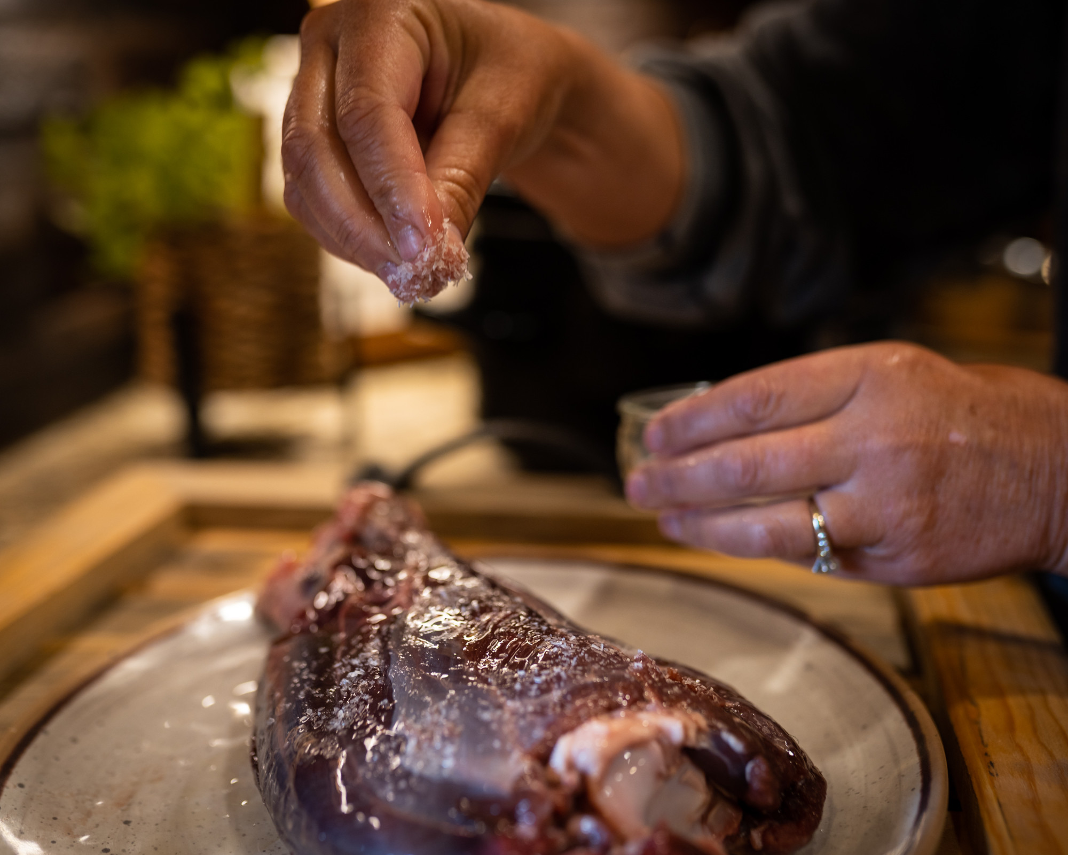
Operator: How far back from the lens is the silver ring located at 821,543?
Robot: About 0.406 m
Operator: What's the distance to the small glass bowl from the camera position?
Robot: About 0.447 m
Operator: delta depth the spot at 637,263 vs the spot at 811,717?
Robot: About 0.203 m
